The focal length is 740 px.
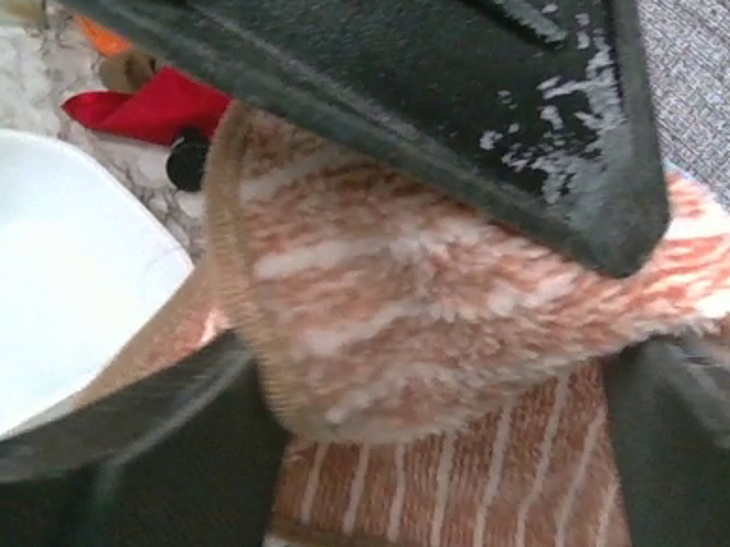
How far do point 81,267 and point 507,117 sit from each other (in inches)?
16.02

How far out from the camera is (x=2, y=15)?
1.917ft

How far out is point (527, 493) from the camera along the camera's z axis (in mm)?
144

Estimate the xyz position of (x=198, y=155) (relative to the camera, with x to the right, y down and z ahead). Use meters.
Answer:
(-0.109, -0.079, 0.506)

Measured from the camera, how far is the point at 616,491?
0.465 feet

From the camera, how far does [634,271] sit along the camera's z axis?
0.102m

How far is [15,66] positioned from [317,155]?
522 mm

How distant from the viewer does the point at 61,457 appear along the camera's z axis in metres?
0.078

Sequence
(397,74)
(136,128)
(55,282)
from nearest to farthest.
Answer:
(397,74), (55,282), (136,128)

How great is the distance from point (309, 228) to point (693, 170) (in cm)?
63.2

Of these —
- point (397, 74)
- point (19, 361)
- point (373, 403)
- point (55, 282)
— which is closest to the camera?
point (397, 74)

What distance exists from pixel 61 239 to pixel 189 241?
0.074m

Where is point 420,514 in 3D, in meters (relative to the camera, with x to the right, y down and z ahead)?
(0.011, 0.046, 0.145)

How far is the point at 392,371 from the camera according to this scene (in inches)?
4.28

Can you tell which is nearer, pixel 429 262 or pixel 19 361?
pixel 429 262

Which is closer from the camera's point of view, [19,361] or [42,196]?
[19,361]

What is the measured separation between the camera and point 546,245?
0.327 ft

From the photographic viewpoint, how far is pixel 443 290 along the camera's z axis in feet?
0.345

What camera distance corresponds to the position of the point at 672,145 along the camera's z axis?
26.00 inches

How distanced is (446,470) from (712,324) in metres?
0.062

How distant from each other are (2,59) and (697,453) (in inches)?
22.89

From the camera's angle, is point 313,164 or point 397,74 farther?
point 313,164

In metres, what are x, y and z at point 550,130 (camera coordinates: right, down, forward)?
(0.024, -0.018, 0.092)
